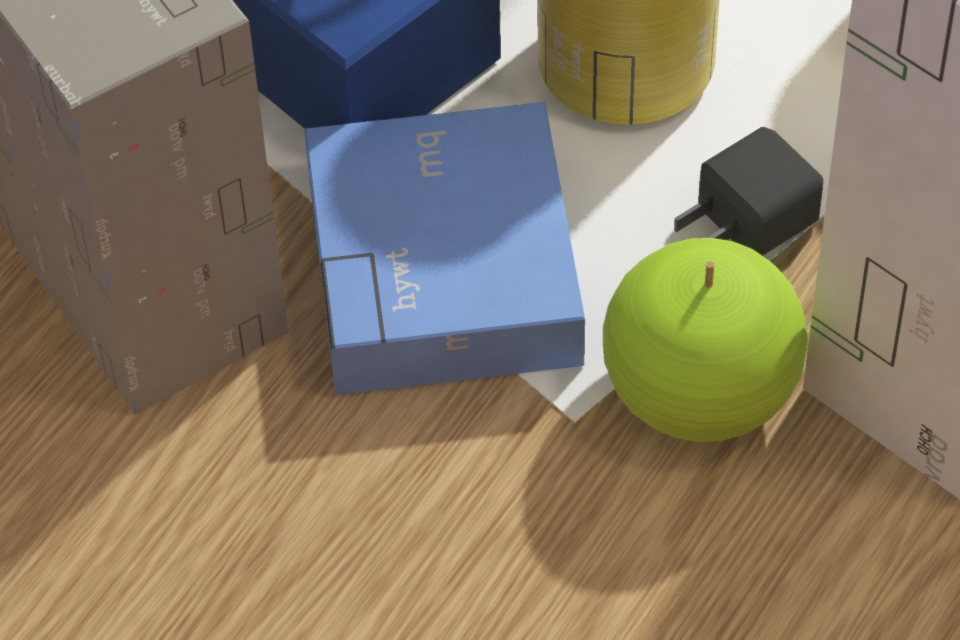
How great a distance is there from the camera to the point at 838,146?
0.82m

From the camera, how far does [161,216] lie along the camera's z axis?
2.814 ft

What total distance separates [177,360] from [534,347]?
0.370 ft

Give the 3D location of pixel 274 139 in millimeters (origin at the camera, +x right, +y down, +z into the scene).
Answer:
(-70, -61, 987)

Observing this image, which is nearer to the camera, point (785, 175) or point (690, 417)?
point (690, 417)

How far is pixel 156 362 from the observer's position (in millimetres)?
910

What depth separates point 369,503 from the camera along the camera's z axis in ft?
2.96

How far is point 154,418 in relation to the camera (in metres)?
0.92

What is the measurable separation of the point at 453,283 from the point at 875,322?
5.37 inches

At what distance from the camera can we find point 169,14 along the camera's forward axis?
818 millimetres

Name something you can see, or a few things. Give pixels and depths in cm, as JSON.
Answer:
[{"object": "plug", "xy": [757, 192], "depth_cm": 94.0}]

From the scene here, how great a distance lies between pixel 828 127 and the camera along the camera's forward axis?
98.6 cm

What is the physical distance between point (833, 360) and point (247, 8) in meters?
0.23

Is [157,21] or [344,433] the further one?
[344,433]

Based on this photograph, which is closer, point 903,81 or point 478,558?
point 903,81

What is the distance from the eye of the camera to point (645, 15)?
36.84 inches

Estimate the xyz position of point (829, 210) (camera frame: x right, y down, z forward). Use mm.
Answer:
(102, -32, 847)

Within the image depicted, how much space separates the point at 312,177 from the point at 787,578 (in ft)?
0.66
